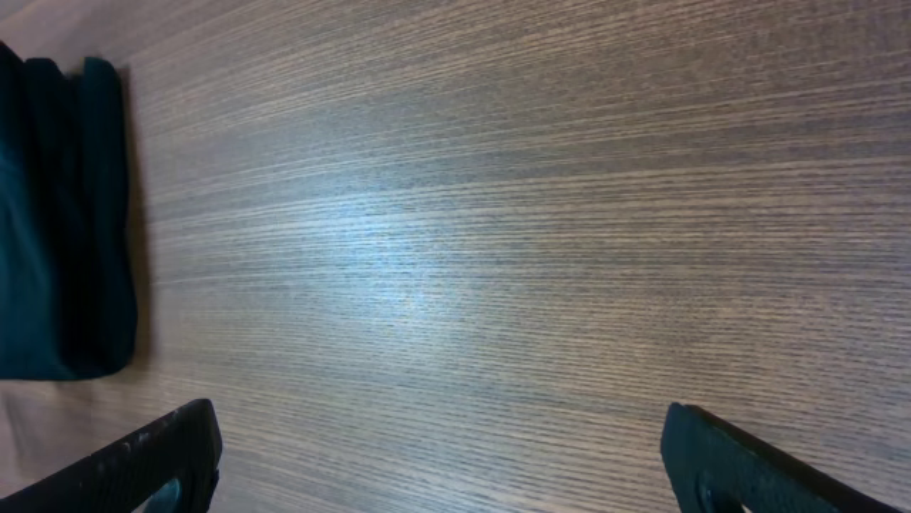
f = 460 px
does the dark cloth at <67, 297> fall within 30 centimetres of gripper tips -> No
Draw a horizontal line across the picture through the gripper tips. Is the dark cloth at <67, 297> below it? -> No
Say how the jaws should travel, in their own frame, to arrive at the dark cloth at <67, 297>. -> 29.5 centimetres left, 10.3 centimetres down, 23.0 centimetres forward
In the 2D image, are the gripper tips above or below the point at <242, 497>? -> Above
